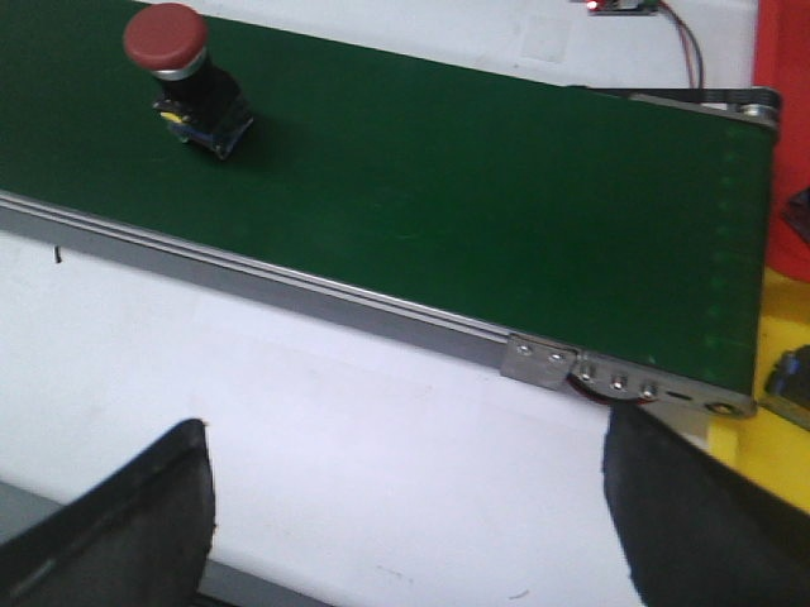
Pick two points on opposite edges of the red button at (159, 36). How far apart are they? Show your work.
Physical size ≈ 3.6 cm
Opposite edges: (124, 36), (206, 36)
Size in the image = 206 - 124 = 82 px
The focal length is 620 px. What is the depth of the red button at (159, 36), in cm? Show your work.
Distance from the camera = focal length * physical size / size in the image = 620 * 3.6 / 82 = 27.2 cm
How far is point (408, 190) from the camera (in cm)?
33.0
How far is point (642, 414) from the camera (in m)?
0.11
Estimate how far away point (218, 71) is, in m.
0.31
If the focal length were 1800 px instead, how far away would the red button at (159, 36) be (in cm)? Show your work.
Distance from the camera = focal length * physical size / size in the image = 1800 * 3.6 / 82 = 79.0 cm
